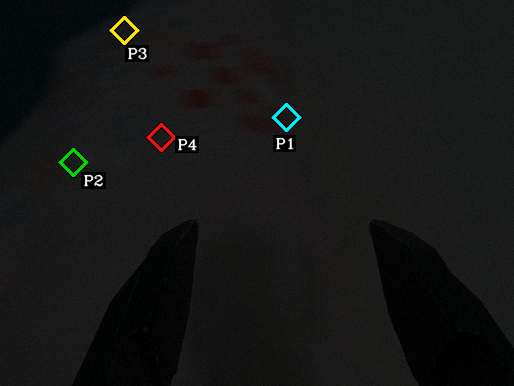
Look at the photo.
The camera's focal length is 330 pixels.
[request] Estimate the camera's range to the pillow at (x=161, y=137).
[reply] The depth of the pillow at (x=161, y=137) is 273 mm.
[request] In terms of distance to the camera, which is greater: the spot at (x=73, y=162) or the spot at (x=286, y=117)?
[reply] For the spot at (x=73, y=162) versus the spot at (x=286, y=117), the deeper object is the spot at (x=286, y=117).
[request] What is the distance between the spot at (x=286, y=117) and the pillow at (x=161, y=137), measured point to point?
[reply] The distance separating the spot at (x=286, y=117) and the pillow at (x=161, y=137) is roughly 127 mm.
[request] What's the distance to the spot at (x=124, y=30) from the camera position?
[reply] The camera sees the spot at (x=124, y=30) at a depth of 401 mm.
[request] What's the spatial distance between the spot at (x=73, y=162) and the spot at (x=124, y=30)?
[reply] The distance separating the spot at (x=73, y=162) and the spot at (x=124, y=30) is roughly 224 mm.
